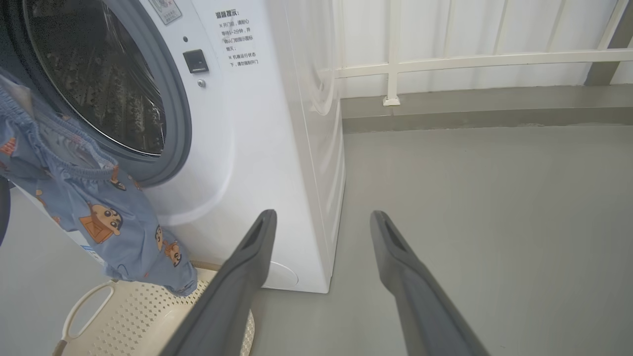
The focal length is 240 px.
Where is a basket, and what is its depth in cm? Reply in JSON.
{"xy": [135, 322], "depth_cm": 48.2}
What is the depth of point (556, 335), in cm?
36.5
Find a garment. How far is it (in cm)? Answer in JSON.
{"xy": [56, 163], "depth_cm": 26.8}
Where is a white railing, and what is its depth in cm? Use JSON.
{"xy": [564, 57], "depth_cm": 83.2}
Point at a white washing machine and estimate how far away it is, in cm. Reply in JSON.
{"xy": [199, 90], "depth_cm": 27.0}
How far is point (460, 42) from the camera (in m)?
0.890
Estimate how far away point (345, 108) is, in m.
1.078
